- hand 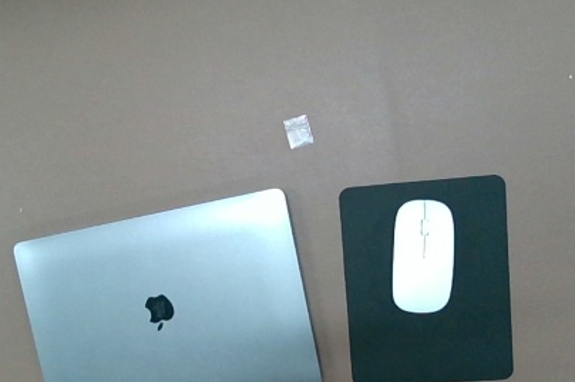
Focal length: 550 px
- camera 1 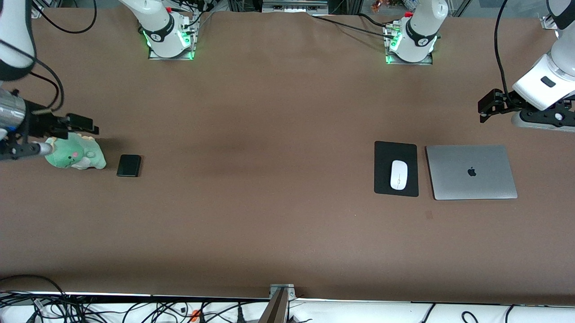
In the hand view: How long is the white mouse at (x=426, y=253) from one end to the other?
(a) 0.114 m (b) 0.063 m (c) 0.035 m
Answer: (a) 0.114 m
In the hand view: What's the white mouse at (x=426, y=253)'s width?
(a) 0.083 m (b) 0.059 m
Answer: (b) 0.059 m
